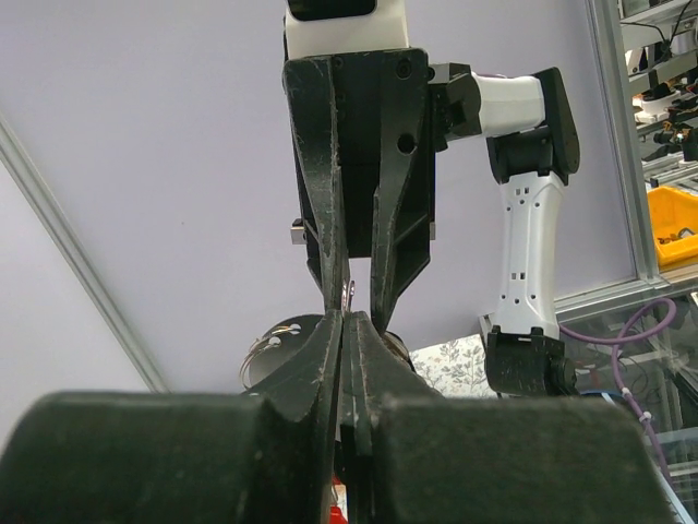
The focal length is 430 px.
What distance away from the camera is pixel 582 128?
678 mm

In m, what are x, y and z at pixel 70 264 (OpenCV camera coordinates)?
(-0.579, -0.007, 0.863)

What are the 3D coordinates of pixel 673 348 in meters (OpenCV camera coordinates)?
(0.439, 0.110, 0.571)

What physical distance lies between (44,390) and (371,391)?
2.869 ft

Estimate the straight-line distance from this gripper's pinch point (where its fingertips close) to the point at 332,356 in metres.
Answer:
0.050

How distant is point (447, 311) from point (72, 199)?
0.781 m

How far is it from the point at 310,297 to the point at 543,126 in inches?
20.90

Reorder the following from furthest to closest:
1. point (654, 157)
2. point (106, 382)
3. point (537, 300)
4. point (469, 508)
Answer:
point (654, 157) > point (106, 382) > point (537, 300) > point (469, 508)

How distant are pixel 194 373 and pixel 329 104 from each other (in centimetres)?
91.1

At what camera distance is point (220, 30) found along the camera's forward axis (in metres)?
0.692

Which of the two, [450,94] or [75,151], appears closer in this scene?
[450,94]

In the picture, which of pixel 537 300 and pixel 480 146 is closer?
pixel 537 300

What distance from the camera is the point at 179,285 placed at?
2.899 feet

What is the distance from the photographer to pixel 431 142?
0.212 metres

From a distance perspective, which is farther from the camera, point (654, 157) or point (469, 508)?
point (654, 157)

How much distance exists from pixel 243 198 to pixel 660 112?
1.368 metres

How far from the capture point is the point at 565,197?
722 mm

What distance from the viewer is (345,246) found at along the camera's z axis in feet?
0.584

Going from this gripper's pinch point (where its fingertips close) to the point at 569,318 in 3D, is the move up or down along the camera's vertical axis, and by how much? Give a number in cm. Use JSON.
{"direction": "down", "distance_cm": 7.0}

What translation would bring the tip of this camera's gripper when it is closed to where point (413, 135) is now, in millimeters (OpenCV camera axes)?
(30, -75, 32)

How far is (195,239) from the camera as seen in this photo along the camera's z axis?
840mm

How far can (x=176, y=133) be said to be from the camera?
0.766 metres

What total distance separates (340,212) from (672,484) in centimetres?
46.7

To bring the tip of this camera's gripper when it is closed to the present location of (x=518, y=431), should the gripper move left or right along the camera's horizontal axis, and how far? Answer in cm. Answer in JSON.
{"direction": "right", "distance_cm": 1.6}

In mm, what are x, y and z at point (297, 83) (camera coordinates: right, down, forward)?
(-24, -81, 185)

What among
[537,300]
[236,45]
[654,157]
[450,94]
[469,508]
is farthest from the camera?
[654,157]

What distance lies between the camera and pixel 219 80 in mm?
722
